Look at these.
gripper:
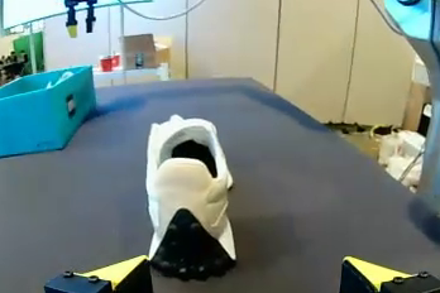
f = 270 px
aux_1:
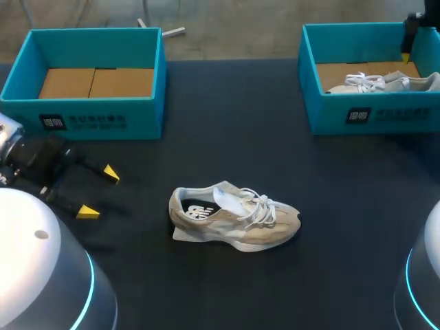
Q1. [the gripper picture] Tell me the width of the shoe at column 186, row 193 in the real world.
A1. It's about 7.6 centimeters across.

